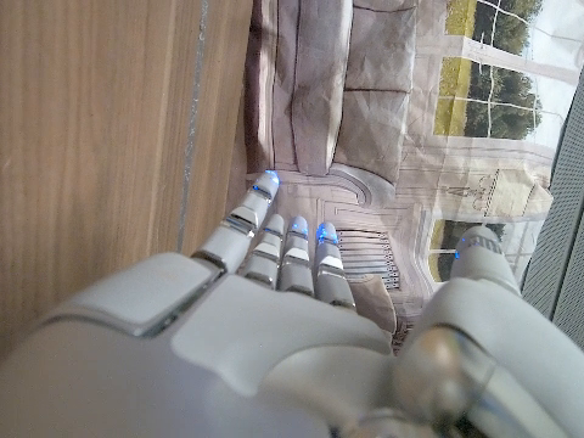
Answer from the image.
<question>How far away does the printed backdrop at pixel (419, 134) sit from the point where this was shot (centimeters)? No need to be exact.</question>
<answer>60 centimeters or so.</answer>
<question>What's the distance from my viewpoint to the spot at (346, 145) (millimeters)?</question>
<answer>Depth: 648 millimeters.</answer>
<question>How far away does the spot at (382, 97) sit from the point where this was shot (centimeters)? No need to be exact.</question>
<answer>Estimated at 59 centimeters.</answer>
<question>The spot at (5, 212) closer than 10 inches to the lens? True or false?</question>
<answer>True.</answer>
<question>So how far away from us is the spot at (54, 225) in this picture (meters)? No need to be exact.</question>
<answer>The spot at (54, 225) sits about 0.18 meters away.</answer>
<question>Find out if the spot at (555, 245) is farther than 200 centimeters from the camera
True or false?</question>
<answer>False.</answer>
